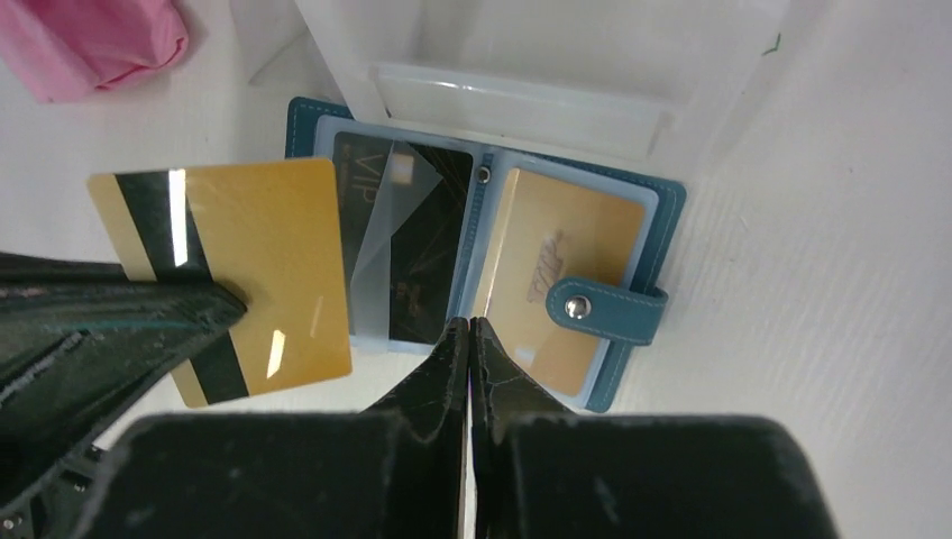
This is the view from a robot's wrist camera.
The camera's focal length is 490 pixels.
I need to move sideways to line up with the gold card @ <229, 225>, and the move is 6 centimetres left.
The gripper's remaining advance to be level with the pink cloth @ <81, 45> is 12 centimetres.
Laterally, the pink cloth lies away from the gripper tips by 17 centimetres left.
